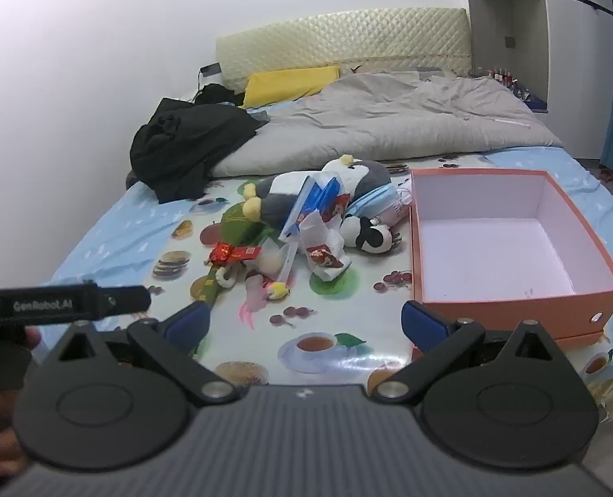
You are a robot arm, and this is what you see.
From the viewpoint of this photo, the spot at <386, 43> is 161 centimeters away.
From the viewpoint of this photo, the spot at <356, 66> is 175 centimeters away.
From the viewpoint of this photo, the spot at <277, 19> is 166 centimeters away.
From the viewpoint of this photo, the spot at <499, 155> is 75 centimeters away.
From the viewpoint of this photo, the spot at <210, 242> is 68 centimeters away.
